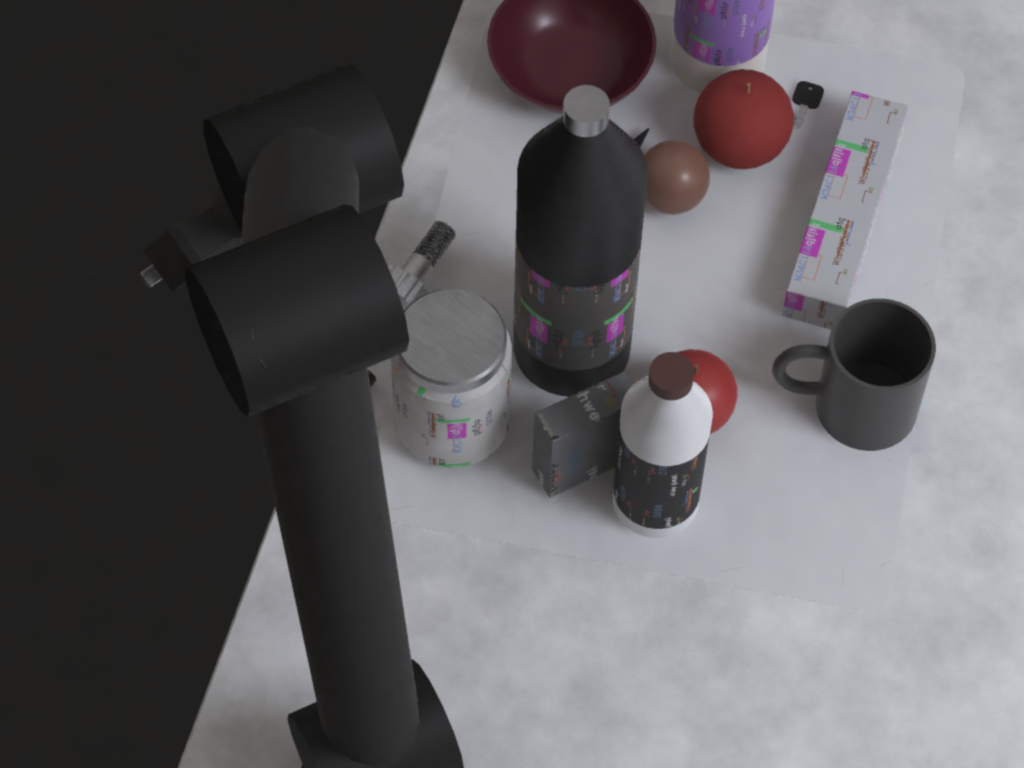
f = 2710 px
Along the camera's viewing axis, point (179, 634) is 2.6 m out.
The range from the camera to the jar @ (452, 379) is 1.9 m.
Relative to the camera, the ball @ (675, 177) sits at a depth of 2.0 m.
